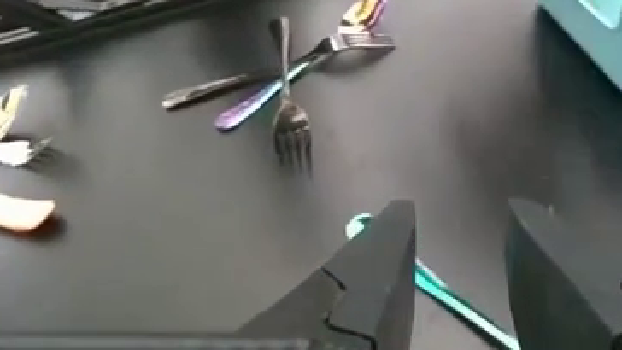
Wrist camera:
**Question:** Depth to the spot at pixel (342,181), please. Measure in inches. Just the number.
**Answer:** 13.2

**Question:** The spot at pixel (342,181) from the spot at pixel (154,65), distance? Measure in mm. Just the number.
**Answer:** 228

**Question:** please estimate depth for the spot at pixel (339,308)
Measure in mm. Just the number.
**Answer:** 66

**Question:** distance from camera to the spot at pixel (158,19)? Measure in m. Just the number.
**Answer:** 0.541

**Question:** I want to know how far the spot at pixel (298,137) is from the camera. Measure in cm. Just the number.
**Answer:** 37.5

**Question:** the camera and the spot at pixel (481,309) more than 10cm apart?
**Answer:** yes

